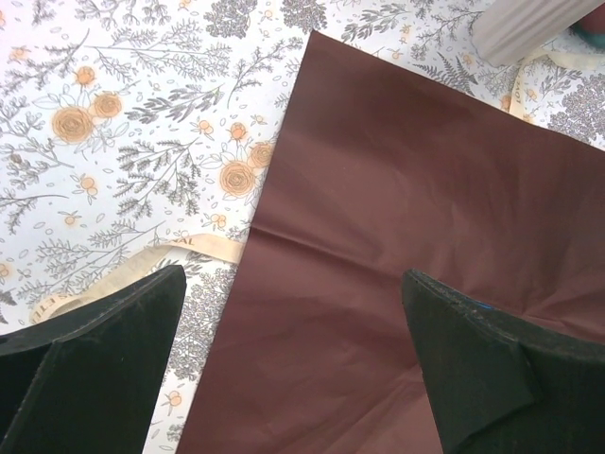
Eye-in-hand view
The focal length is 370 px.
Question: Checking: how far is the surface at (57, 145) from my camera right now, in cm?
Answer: 38 cm

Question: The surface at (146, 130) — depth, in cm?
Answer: 40 cm

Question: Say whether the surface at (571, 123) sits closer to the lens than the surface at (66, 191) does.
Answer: no

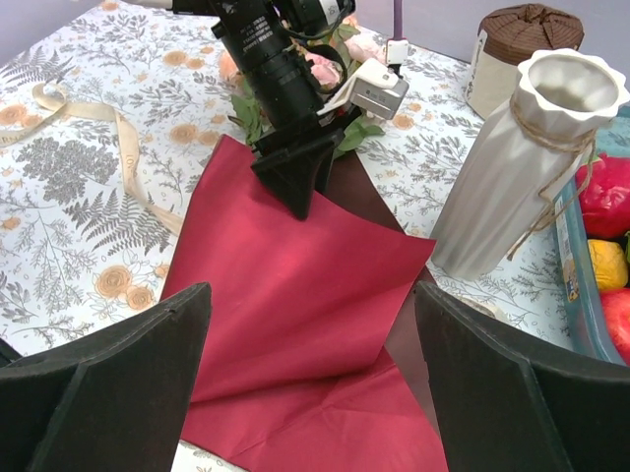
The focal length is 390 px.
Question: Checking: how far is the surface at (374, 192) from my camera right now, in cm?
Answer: 50 cm

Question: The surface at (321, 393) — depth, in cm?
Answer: 37 cm

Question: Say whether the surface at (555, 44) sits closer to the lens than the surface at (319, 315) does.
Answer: no

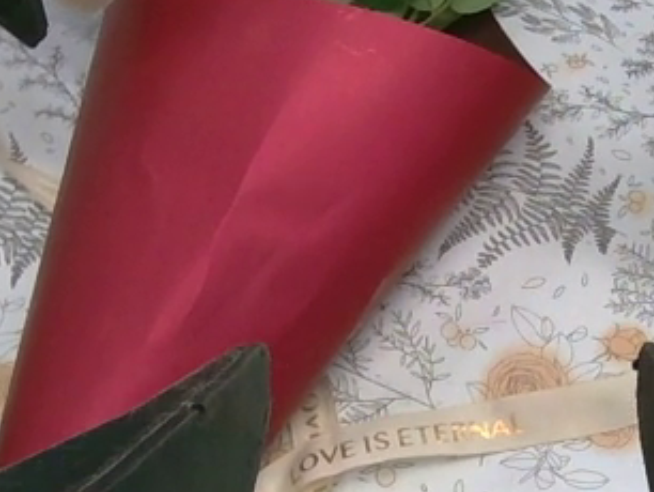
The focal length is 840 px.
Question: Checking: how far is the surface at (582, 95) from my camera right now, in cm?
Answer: 46 cm

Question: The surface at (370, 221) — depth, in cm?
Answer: 37 cm

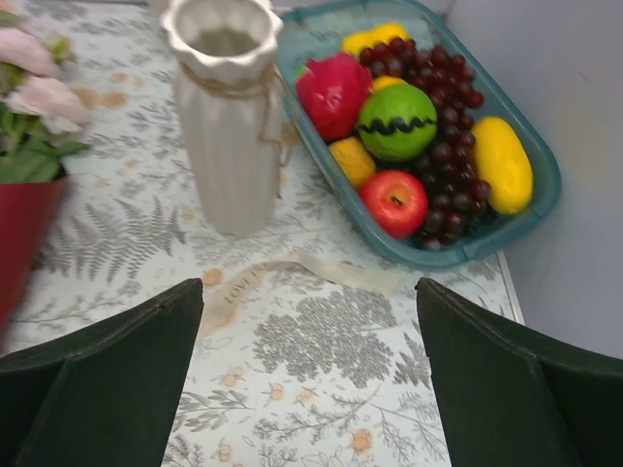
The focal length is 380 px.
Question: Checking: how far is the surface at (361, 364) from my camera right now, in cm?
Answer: 39 cm

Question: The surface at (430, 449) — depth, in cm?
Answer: 37 cm

